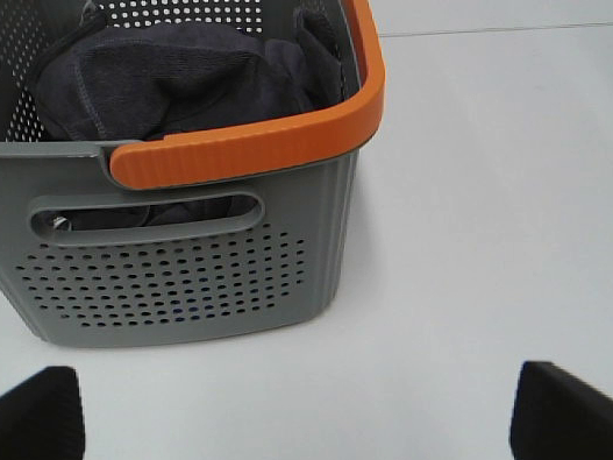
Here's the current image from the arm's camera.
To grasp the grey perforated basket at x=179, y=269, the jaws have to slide left.
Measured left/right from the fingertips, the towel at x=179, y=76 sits 3.2 inches left.
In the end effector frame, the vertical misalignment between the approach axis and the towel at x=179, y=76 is 1.7 inches up.
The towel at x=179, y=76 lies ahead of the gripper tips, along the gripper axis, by 13.5 inches.
